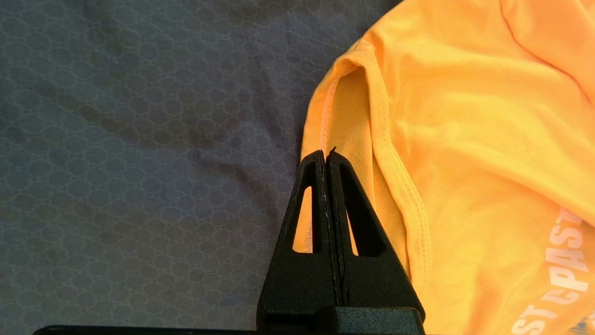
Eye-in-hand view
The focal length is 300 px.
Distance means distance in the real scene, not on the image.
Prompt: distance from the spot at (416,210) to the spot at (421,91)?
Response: 2.4 inches

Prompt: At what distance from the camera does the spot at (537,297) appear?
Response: 6.9 inches

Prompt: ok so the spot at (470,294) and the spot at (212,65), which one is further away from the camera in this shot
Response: The spot at (470,294)

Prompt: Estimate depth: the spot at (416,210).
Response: 5.9 inches

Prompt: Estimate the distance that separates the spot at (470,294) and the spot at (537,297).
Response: 1.9 inches

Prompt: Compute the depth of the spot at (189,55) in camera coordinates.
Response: 5.4 inches

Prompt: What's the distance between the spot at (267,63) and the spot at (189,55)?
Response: 1.4 inches

